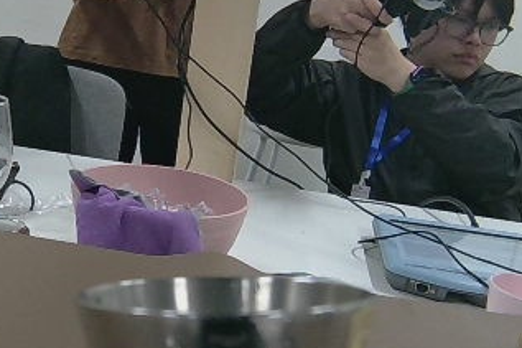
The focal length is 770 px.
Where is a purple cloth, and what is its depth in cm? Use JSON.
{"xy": [114, 220], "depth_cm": 73.9}
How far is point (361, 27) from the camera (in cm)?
123.7
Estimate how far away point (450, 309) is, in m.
0.586
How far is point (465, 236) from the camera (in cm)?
102.9
